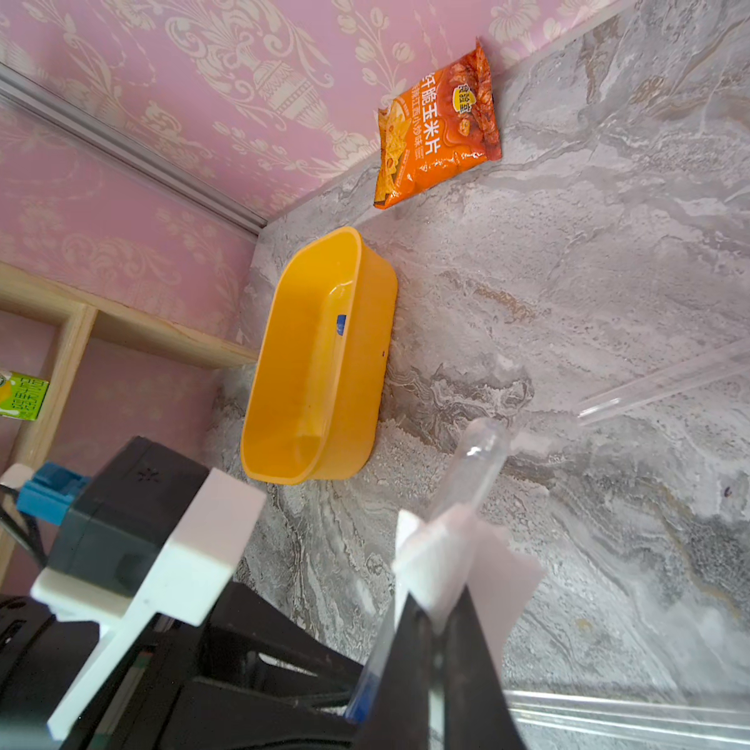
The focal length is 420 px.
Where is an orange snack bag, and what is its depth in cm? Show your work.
Location: (437, 126)
Edges: (412, 88), (450, 177)
Size in the image = sqrt((450 - 412)^2 + (177 - 88)^2) = 97 px
Actual size ≈ 10.3 cm
Distance from the camera = focal length * actual size / size in the image = 420 * 10.3 / 97 = 44.6 cm
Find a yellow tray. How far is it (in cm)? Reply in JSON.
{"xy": [320, 368], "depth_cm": 50.9}
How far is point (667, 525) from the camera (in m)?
0.233
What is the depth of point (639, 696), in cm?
22.0
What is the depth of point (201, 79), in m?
0.538
